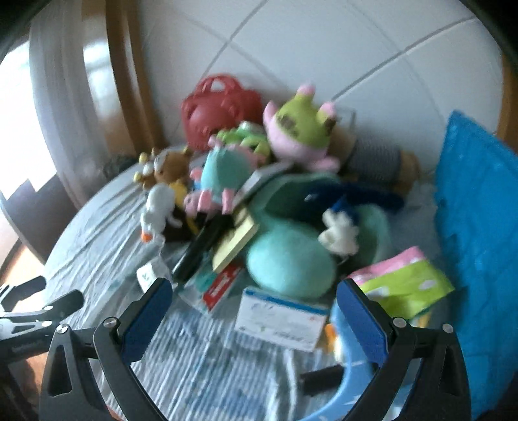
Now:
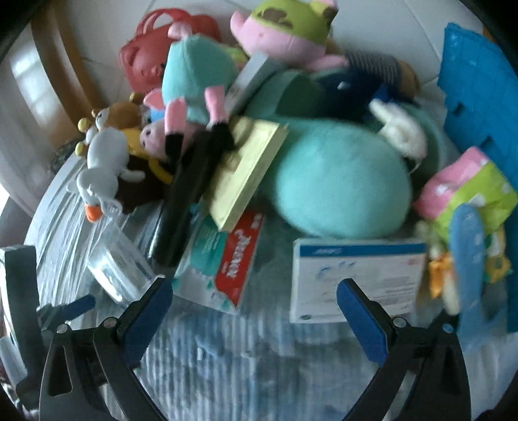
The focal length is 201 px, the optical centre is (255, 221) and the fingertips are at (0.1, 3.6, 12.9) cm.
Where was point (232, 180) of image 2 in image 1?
[227, 246]
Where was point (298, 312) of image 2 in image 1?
[238, 325]
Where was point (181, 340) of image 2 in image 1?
[174, 322]
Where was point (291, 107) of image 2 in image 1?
[275, 206]
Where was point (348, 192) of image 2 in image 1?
[278, 269]
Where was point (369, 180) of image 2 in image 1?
[290, 265]
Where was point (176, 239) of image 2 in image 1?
[190, 268]
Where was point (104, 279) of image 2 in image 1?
[141, 278]
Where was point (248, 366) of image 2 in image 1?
[204, 346]
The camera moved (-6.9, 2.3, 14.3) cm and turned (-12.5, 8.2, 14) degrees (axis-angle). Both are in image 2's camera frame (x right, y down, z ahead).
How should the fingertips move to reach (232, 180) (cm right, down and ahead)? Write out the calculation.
In image 1: (227, 246)
Lens distortion: small
With the camera's turn undone = (227, 246) rotated by (12.5, -8.2, -14) degrees = (199, 212)
Parallax in x = 199 - 232 = -33 px
Pixels from centre = 199 - 255 = -56 px
Depth = (focal length * move right - pixels from centre * move ahead) / parallax = (201 * (-6.9) - (-56) * 14.3) / (-33) = (-1386.9 - (-800.8)) / (-33) = -586.1 / (-33) = 17.8 cm
Right of the camera = (x - centre x) * depth / focal length = (232 - 255) * 17.8 / 201 = -2.0 cm
Down from the camera = (y - centre y) * depth / focal length = (180 - 221) * 17.8 / 201 = -3.6 cm
From the fingertips = (right, down, depth) - fingertips = (-2.0, -3.6, 17.8) - (0.1, 3.6, 12.9) = (-2.1, -7.2, 4.9) cm
Is that point where the fingertips would close? no
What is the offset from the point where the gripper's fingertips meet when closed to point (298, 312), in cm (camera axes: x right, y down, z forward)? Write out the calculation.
In image 1: (238, 325)
Lens distortion: significant, but it mostly cancels in the depth
With the camera's turn undone = (238, 325) rotated by (12.5, -8.2, -14) degrees = (230, 280)
Parallax in x = 230 - 298 = -68 px
Pixels from centre = 230 - 255 = -25 px
Depth = (focal length * move right - pixels from centre * move ahead) / parallax = (201 * (-6.9) - (-25) * 14.3) / (-68) = (-1386.9 - (-357.5)) / (-68) = -1029.4 / (-68) = 15.1 cm
Right of the camera ~ 3.6 cm
Down from the camera ~ 7.5 cm
From the fingertips = (right, down, depth) - fingertips = (3.6, 7.5, 15.1) - (0.1, 3.6, 12.9) = (3.5, 3.9, 2.2) cm
Is that point where the fingertips would close? no
